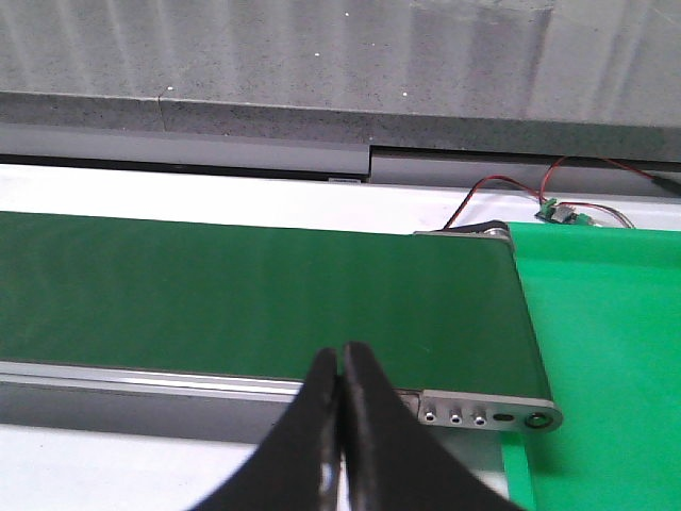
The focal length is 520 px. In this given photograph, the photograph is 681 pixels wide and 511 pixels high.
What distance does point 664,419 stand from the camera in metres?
0.367

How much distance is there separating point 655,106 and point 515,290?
1.104 ft

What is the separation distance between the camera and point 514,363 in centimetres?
32.2

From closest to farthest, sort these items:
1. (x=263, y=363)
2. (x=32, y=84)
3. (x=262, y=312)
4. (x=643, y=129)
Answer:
(x=263, y=363) < (x=262, y=312) < (x=643, y=129) < (x=32, y=84)

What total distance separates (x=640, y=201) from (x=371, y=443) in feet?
2.015

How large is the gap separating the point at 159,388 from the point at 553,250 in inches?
14.45

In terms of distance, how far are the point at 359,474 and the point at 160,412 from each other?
11.79 inches

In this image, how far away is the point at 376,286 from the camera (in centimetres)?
37.6

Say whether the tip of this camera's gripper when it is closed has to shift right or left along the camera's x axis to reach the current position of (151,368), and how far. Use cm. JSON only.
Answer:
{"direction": "left", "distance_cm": 11.5}

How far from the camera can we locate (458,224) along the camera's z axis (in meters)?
0.551

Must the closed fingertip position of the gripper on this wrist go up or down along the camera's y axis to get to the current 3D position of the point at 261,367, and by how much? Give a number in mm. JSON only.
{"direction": "down", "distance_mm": 44}

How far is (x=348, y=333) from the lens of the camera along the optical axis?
34.1 centimetres

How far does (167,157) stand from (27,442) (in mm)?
347

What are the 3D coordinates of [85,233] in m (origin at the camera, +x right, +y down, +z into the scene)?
(-0.198, -0.007, 0.416)

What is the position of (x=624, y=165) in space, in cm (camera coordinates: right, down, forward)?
(31.5, -8.5, 58.1)

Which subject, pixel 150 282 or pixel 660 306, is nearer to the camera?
pixel 150 282

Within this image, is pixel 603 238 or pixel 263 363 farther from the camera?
pixel 603 238

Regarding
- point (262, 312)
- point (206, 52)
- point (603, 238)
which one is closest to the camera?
point (262, 312)

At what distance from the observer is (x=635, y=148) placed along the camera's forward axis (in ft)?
1.781

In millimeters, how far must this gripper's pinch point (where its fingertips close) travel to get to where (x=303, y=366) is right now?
210

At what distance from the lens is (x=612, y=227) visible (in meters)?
0.497

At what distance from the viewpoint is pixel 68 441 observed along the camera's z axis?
1.170ft

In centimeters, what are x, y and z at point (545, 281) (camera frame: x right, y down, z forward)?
(18.9, 3.5, 47.9)

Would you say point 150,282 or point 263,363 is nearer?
point 263,363

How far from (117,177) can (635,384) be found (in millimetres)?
551

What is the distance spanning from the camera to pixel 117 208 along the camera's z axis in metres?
0.565

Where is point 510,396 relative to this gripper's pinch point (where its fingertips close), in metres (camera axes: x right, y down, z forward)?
(0.097, 0.056, 0.187)
